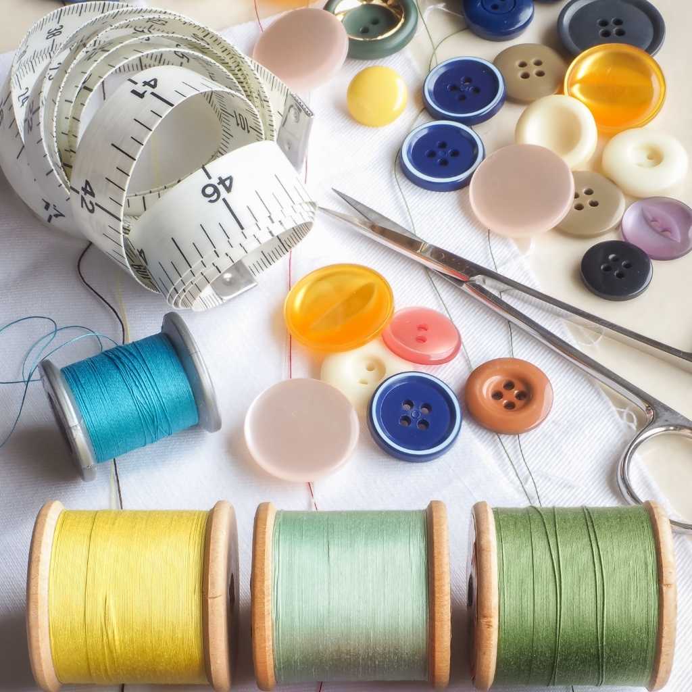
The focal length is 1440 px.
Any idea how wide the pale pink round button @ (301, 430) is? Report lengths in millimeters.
Approx. 23 mm
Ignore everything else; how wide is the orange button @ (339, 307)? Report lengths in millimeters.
Approx. 23 mm
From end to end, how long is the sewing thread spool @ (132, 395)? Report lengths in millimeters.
Approx. 32 mm
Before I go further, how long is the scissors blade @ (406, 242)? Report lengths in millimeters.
Approx. 36 mm
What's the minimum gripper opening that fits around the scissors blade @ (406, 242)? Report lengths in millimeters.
Approx. 5 mm
